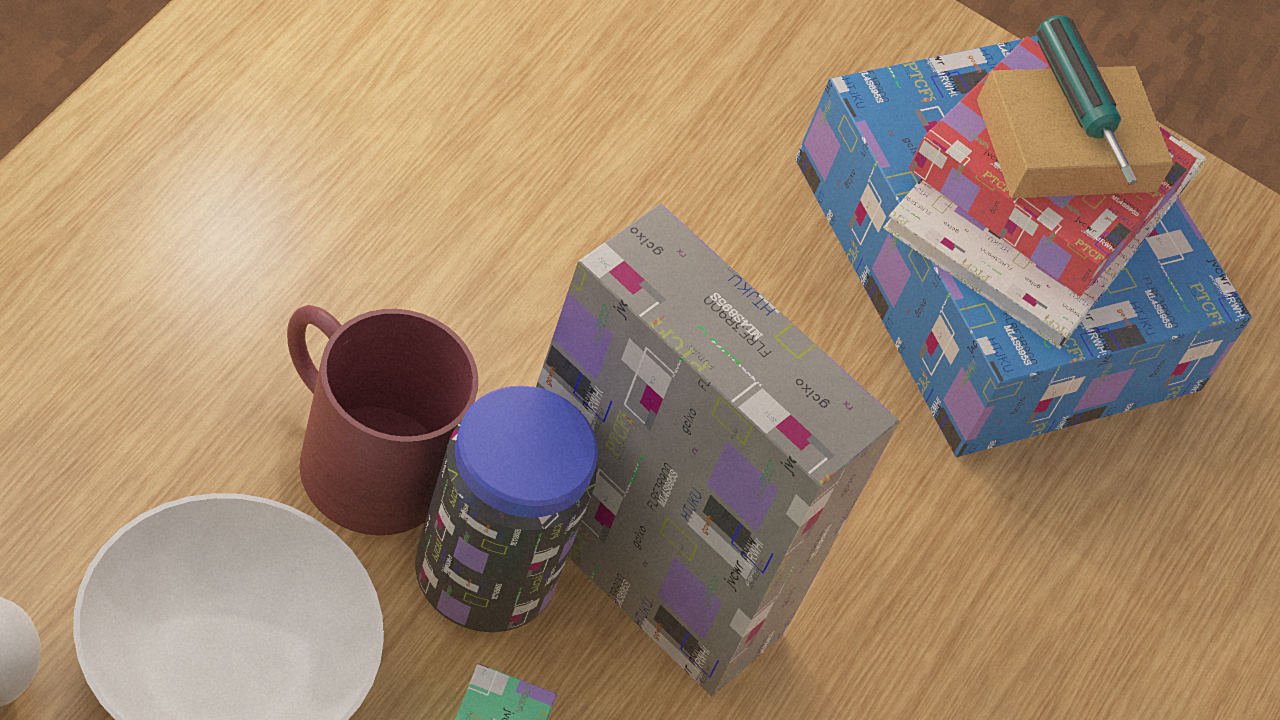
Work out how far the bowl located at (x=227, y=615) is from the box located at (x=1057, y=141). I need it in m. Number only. 0.52
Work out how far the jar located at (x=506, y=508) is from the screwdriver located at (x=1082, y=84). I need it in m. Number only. 0.42
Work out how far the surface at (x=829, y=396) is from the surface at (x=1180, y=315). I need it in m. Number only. 0.34
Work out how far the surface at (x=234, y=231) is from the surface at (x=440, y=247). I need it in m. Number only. 0.12
